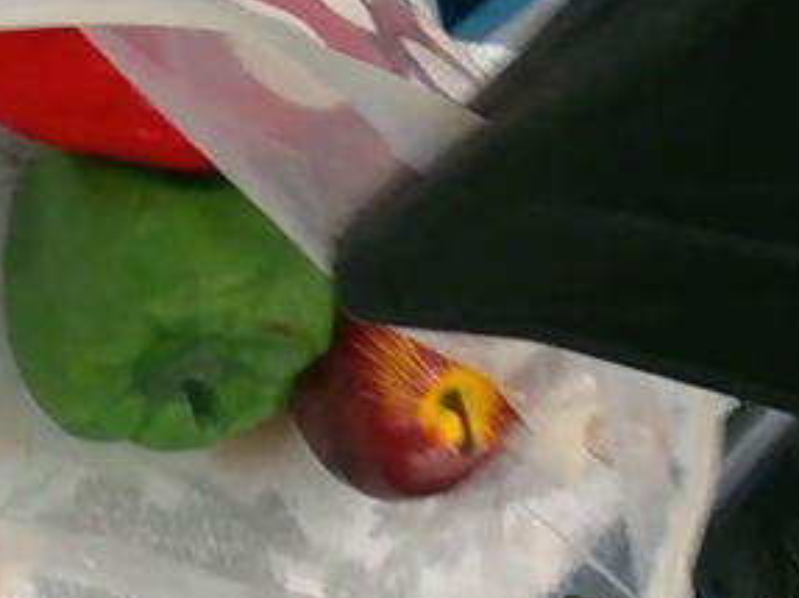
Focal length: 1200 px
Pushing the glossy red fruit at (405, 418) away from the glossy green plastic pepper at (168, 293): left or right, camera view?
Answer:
right
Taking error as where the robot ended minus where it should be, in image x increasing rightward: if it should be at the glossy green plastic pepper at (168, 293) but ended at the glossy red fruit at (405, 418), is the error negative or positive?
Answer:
positive
